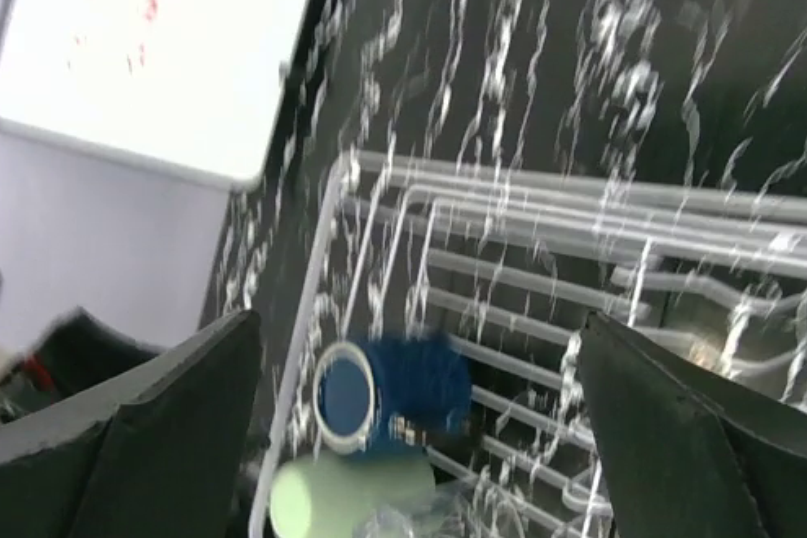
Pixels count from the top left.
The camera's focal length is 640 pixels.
the dark blue cup forward separation from the fingertips along the gripper's axis:
11.4 cm
remaining TCP advance to the dish rack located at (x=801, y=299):
11.9 cm
